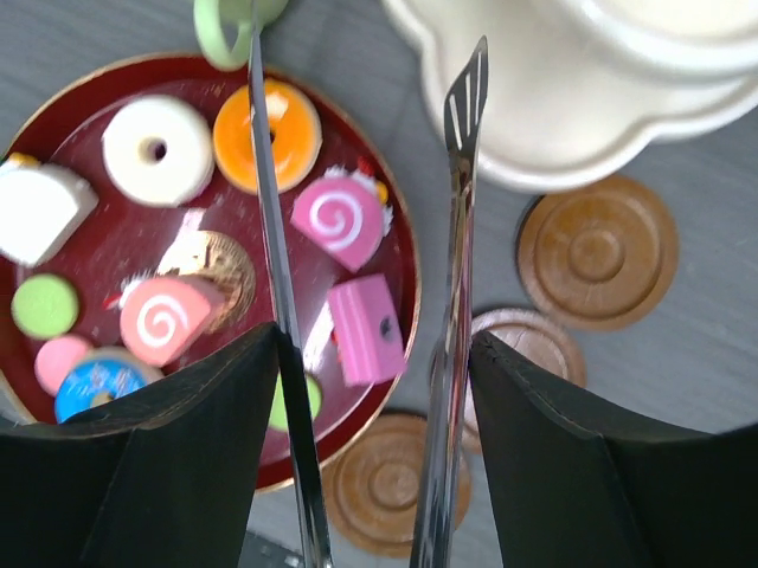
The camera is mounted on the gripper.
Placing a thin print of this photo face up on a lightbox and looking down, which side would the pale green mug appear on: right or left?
left
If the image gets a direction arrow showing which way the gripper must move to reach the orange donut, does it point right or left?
left
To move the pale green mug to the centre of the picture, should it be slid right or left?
right
